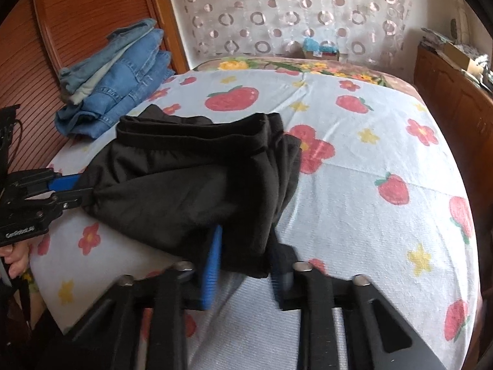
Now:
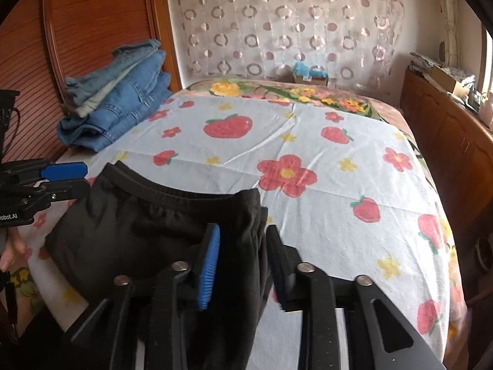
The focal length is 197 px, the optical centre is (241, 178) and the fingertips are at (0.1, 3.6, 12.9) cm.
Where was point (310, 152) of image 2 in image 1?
[325, 123]
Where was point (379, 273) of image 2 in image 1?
[409, 268]
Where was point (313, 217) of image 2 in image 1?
[332, 198]
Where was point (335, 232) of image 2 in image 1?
[358, 216]
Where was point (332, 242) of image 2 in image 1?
[354, 229]
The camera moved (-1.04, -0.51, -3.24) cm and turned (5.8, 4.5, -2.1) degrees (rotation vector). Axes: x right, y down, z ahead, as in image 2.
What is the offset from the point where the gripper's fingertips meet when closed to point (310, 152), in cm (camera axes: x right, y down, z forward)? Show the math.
In image 1: (325, 123)
Lens distortion: small
Without the rotation = (325, 123) rotated by (-5.8, -4.5, 2.1) degrees = (307, 148)
Parallax in y = 148 - 152 = -4 px, too small to triangulate
Estimated depth: about 24.6 cm
Right of the camera: about 9.1 cm
Down from the camera: about -3.4 cm
From the fingertips = (right, down, depth) - fingertips = (9.1, -3.4, 24.6) - (0.1, 3.6, 12.9) = (9.0, -7.0, 11.7) cm
Between the fingers? no
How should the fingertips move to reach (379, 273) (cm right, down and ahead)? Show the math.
In image 1: (409, 268)
Lens distortion: too large to triangulate
Estimated depth: about 12.4 cm
Right of the camera: about 12.0 cm
Down from the camera: about 8.2 cm
From the fingertips = (right, down, depth) - fingertips = (12.0, 8.2, 12.4) - (0.1, 3.6, 12.9) = (11.9, 4.6, -0.5) cm
Between the fingers? no
